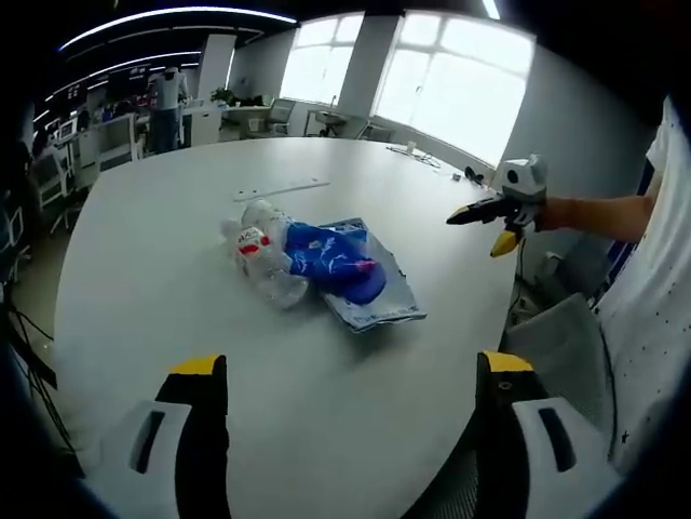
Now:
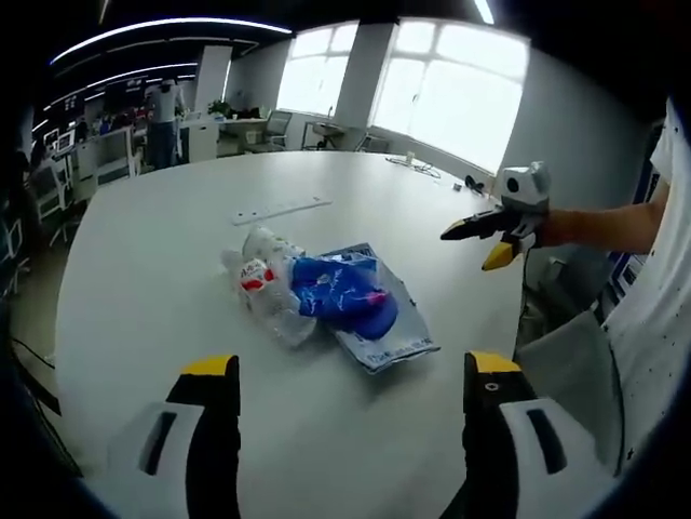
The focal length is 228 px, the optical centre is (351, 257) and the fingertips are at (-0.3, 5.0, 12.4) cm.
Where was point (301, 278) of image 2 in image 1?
[294, 242]
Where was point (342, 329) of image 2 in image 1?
[331, 292]
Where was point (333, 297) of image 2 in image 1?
[323, 261]
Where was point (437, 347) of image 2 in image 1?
[423, 315]
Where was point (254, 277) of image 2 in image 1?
[251, 242]
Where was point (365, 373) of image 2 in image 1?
[351, 333]
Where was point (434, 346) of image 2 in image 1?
[420, 313]
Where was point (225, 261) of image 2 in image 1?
[224, 230]
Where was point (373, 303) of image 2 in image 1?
[361, 269]
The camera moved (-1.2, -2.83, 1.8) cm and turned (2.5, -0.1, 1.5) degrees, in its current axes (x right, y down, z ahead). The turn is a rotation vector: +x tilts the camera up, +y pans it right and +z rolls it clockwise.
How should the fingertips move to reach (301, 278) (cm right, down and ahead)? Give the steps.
Match in image 1: (294, 242)
Lens distortion: small
Without the rotation = (294, 242) rotated by (-2.5, 0.1, -1.5) degrees = (294, 253)
Parallax in y = 253 - 278 = -25 px
Pixels from centre = 253 - 257 = -4 px
Depth = (focal length × move down - pixels from centre × move ahead) / parallax = (228 × (-2.83) - (-4) × 1.8) / (-25) = (-645.24 - (-7.2)) / (-25) = -638.04 / (-25) = 25.5 cm
Right of the camera ≈ -5.7 cm
Down from the camera ≈ 2.5 cm
From the fingertips = (right, down, depth) - fingertips = (-5.7, 2.5, 25.5) - (-0.3, 5.0, 12.4) = (-5.4, -2.5, 13.1) cm
Would closing now pinch that exact spot? no
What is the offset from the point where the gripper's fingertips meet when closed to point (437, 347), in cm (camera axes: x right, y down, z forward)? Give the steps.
Match in image 1: (423, 315)
Lens distortion: too large to triangulate
Depth by eye ≈ 24.7 cm
Right of the camera ≈ 10.5 cm
Down from the camera ≈ 11.0 cm
From the fingertips = (right, down, depth) - fingertips = (10.5, 11.0, 24.7) - (-0.3, 5.0, 12.4) = (10.8, 6.0, 12.3) cm
Would closing now pinch that exact spot? no
